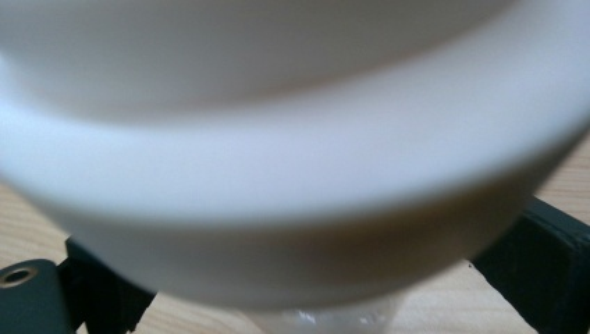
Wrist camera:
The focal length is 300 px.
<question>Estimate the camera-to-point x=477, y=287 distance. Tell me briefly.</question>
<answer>Looks like 0.167 metres.</answer>
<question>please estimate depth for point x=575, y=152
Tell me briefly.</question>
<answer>Approximately 0.208 metres.</answer>
